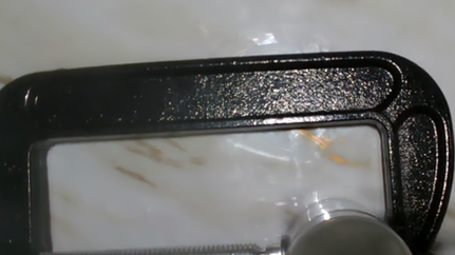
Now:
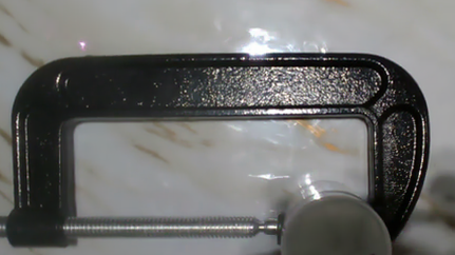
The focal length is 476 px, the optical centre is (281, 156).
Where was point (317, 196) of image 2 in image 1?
[326, 217]
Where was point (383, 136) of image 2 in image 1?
[399, 144]
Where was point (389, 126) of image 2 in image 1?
[405, 132]
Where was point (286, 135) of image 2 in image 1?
[287, 148]
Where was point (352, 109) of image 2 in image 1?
[361, 114]
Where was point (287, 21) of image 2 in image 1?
[283, 20]
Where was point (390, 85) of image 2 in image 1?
[404, 85]
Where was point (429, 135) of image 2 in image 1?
[453, 140]
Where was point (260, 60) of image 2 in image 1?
[253, 64]
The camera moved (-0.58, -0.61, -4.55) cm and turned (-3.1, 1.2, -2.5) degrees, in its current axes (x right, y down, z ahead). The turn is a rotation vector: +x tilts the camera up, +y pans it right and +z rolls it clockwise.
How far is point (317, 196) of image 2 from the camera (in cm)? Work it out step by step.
In image 1: (326, 217)
Lens distortion: small
Without the rotation = (326, 217) rotated by (3.1, -1.2, 2.5) degrees = (314, 193)
Disparity in x = 314 - 317 = -3 px, too small to triangulate
Depth by eye ≈ 28.9 cm
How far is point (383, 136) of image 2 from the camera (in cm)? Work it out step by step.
In image 1: (399, 144)
Lens distortion: small
Without the rotation = (399, 144) rotated by (3.1, -1.2, 2.5) degrees = (390, 123)
Disparity in y = 123 - 136 = -13 px
Pixels from centre = 123 - 156 = -33 px
Depth = (focal length × move down - pixels from centre × move ahead) / disparity = (476 × (-0.61) - (-33) × (-4.55)) / (-13) = (-290.36 - 150.15) / (-13) = -440.51 / (-13) = 33.9 cm
